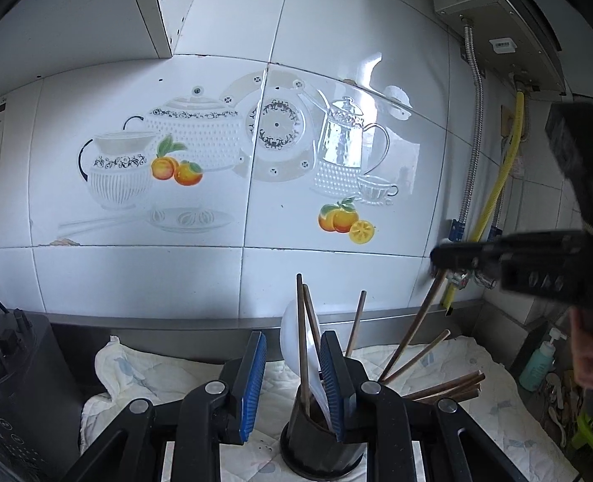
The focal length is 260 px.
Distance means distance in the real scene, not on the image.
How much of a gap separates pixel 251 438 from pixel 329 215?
1.084 feet

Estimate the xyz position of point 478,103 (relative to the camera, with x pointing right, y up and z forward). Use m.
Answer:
(0.329, 0.264, 0.333)

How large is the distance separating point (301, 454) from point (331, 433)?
2.76 inches

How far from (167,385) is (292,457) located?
8.17 inches

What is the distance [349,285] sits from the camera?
1.358 ft

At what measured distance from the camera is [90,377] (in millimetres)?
260

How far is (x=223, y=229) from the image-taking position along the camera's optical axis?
1.058 feet

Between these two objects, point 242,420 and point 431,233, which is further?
point 431,233

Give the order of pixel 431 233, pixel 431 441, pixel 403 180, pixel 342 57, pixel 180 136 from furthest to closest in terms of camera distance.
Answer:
1. pixel 431 233
2. pixel 403 180
3. pixel 342 57
4. pixel 180 136
5. pixel 431 441

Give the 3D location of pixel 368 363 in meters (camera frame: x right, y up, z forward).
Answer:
(0.133, -0.220, 0.418)

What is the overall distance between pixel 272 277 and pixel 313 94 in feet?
0.865

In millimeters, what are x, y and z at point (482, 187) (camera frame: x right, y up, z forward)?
(421, 135, 468)

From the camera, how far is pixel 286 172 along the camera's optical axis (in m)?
0.329

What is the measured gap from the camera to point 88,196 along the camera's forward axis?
0.807 ft

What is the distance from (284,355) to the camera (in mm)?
250

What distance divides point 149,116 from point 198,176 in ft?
0.344

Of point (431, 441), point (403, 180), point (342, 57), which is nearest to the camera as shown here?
point (431, 441)

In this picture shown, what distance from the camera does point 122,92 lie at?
0.741 ft

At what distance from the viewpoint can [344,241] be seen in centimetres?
38.7

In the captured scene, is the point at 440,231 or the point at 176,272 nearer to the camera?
the point at 176,272

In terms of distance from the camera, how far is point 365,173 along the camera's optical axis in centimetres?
36.6

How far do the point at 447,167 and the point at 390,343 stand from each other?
1.180 feet
